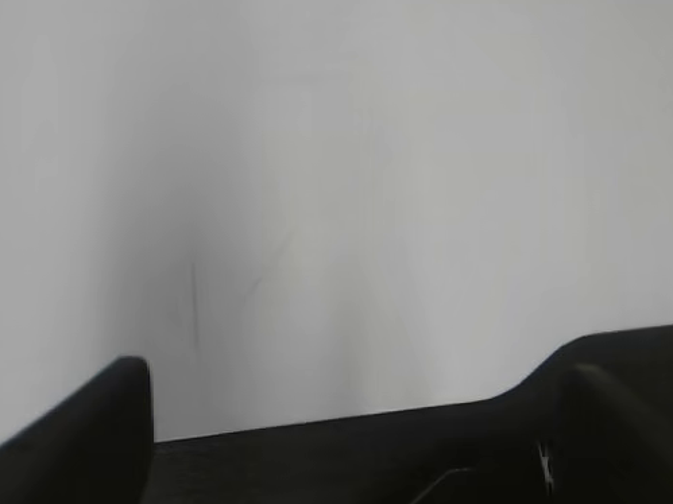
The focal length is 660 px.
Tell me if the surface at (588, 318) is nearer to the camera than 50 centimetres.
yes

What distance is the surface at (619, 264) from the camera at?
32.3 centimetres

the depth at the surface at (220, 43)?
35.3 centimetres

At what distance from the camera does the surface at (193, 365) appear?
30.9 centimetres

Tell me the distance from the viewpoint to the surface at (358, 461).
28.9 centimetres

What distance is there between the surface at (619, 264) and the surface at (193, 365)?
20.9 centimetres

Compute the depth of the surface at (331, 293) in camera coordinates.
31.9 centimetres

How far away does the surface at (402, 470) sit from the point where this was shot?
28.8 centimetres

